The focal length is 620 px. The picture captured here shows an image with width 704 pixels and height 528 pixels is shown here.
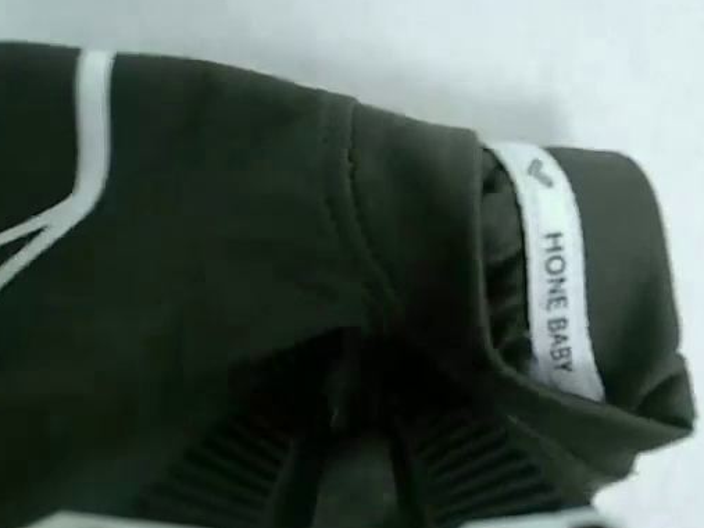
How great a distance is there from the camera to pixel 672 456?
136 millimetres

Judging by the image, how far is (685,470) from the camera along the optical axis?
0.136 m

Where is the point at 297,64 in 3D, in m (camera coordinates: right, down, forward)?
(-0.010, -0.039, 0.122)

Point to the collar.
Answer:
(493, 245)

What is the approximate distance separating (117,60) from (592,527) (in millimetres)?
101

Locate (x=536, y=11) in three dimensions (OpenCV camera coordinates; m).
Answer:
(0.036, -0.049, 0.119)

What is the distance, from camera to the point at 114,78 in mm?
109

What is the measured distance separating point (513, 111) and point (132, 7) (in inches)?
2.97

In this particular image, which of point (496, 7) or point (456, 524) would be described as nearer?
point (456, 524)

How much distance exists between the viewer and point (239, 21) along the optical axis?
0.398ft

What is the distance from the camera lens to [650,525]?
0.139 meters

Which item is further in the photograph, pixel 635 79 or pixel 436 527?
pixel 635 79

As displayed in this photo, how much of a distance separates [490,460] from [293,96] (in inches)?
2.71

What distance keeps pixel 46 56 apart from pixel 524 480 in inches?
4.02

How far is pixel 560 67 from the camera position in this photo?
12.1 cm

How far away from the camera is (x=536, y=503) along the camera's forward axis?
0.273 ft

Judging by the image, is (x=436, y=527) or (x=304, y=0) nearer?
(x=436, y=527)

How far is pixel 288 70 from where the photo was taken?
0.122m
